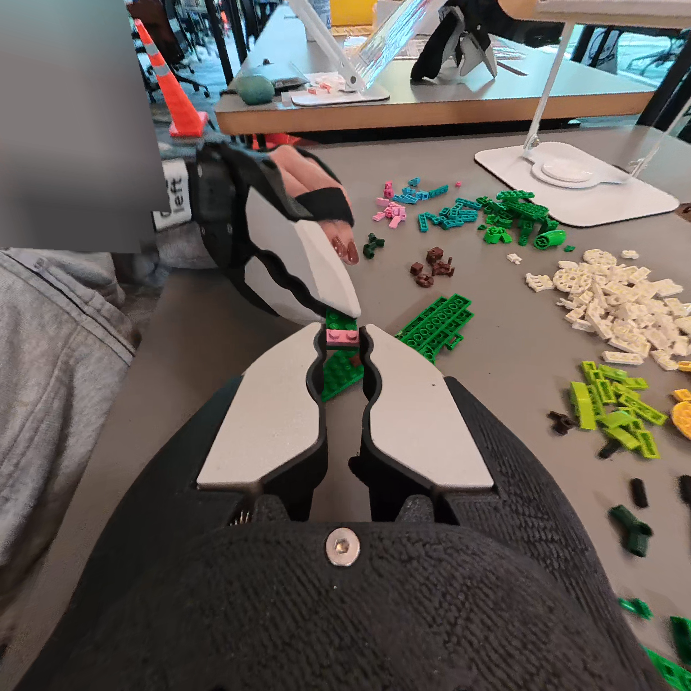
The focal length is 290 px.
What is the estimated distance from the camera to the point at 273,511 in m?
0.058

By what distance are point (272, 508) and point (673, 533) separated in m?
0.223

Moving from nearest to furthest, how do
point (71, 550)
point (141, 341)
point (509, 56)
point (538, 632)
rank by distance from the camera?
point (538, 632)
point (71, 550)
point (141, 341)
point (509, 56)

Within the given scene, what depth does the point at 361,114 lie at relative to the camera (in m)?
0.478

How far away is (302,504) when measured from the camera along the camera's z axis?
0.167 m

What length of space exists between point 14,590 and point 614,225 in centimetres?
62.5

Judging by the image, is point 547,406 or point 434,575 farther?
point 547,406

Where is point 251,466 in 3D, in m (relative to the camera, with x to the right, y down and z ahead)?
(-0.022, 0.028, 0.067)

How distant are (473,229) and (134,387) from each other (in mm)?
366

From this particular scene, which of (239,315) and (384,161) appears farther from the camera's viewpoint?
(384,161)

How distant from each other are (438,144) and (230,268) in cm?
47.0

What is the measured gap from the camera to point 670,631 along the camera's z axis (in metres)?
0.133

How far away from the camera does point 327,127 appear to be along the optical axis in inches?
19.10

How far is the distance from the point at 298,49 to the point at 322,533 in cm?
118.2

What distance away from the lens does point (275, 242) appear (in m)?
0.158

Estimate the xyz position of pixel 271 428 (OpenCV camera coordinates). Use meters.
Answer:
(-0.020, 0.022, 0.077)

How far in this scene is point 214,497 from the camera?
6.1cm

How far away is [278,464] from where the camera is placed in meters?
0.068

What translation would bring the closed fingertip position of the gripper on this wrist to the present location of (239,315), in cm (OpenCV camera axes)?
(-9.4, -1.9, 11.6)

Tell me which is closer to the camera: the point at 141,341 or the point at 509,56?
the point at 141,341

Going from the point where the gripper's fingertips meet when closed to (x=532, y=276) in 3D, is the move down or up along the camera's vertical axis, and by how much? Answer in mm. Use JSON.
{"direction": "up", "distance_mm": 57}

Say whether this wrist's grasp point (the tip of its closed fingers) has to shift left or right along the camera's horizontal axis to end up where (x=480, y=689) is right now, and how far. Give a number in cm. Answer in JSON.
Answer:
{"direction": "right", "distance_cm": 1.8}

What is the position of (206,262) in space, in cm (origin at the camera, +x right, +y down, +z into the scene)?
(-13.8, -8.3, 28.7)

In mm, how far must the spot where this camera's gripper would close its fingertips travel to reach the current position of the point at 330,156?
441

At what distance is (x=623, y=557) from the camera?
14.9 centimetres

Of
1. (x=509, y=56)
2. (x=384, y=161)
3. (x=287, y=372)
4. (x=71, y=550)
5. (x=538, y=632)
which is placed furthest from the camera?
(x=509, y=56)

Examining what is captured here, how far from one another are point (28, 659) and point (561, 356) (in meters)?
0.351
